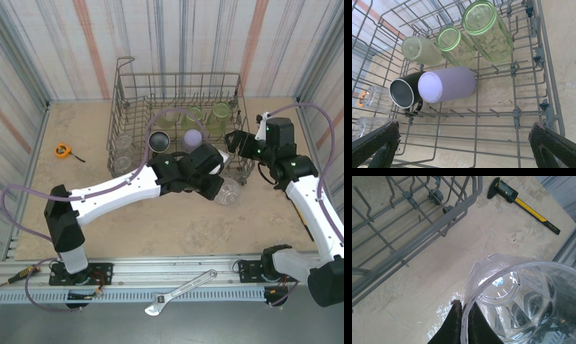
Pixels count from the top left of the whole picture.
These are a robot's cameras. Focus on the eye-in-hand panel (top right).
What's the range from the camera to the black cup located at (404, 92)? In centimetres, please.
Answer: about 34.7 centimetres
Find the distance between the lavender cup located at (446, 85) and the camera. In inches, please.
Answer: about 10.2 inches
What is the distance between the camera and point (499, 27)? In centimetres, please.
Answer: about 24.1 centimetres
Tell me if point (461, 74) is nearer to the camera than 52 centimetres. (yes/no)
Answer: yes
